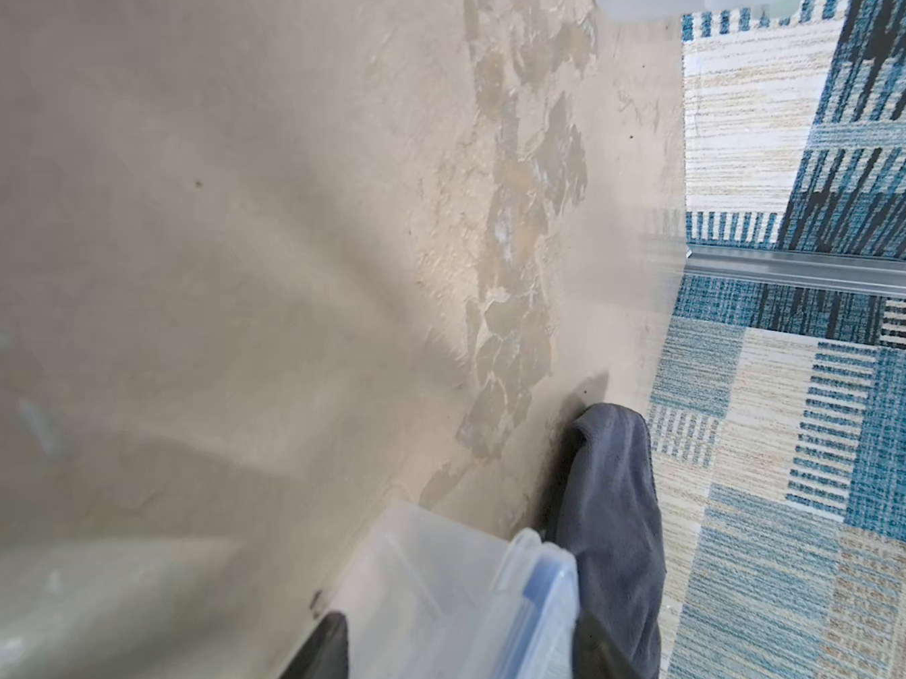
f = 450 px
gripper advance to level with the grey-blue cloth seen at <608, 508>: 14.6 cm
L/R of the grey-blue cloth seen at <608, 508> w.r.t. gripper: Right
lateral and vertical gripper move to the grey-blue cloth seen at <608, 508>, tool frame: Right by 8.7 cm; down by 10.2 cm
